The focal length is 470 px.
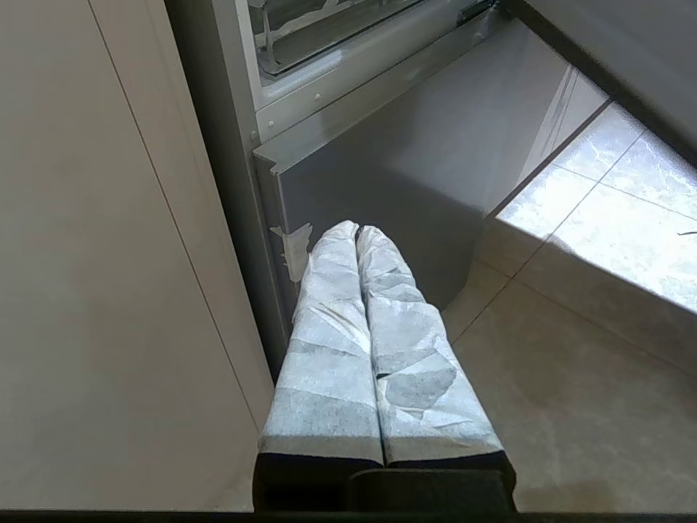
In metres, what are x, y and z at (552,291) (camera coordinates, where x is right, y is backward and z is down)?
(0.575, -1.383, 0.086)

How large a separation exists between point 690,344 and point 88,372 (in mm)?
1426

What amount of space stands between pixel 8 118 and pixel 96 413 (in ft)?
1.422

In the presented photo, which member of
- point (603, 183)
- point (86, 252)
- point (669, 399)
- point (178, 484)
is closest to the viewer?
point (86, 252)

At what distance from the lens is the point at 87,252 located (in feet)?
1.715

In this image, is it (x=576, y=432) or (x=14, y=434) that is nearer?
(x=14, y=434)

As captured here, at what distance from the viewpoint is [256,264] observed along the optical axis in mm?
742

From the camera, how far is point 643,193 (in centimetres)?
165.7

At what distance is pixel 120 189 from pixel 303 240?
0.826 feet

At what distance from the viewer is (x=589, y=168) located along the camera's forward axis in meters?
1.727

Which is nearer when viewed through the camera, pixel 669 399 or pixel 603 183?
pixel 669 399

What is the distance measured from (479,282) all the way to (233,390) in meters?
0.794

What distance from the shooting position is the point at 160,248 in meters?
0.599

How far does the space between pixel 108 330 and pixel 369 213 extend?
42.5cm

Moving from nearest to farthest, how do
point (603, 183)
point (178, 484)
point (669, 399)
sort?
1. point (178, 484)
2. point (669, 399)
3. point (603, 183)

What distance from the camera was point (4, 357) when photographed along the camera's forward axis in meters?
0.504

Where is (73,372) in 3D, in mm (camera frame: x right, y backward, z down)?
(-358, -587, 144)

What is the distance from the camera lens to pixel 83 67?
1.402 feet

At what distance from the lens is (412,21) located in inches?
26.83

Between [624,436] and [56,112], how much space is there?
1283 mm

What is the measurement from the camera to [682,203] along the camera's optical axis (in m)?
1.636

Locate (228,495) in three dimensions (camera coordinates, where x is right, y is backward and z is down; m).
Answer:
(-0.281, -1.074, 0.547)
